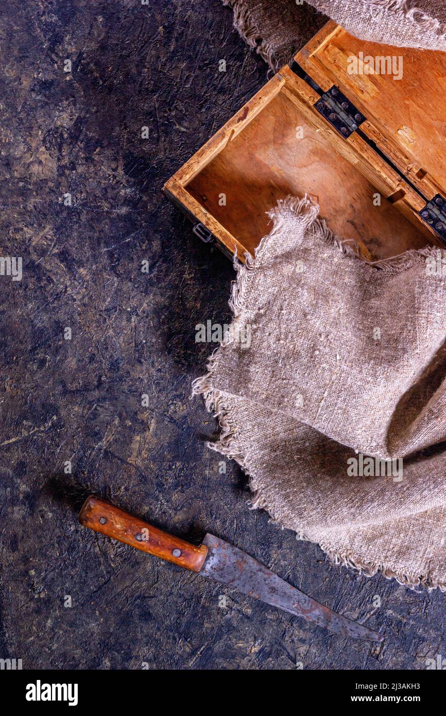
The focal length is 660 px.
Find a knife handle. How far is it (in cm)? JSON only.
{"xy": [140, 533], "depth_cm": 56.1}
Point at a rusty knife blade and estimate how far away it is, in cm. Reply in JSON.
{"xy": [273, 589], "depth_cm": 58.8}
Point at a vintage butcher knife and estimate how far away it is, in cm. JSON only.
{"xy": [216, 566], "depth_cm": 58.2}
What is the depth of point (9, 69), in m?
0.56
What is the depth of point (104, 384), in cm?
57.7
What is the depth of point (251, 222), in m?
0.55
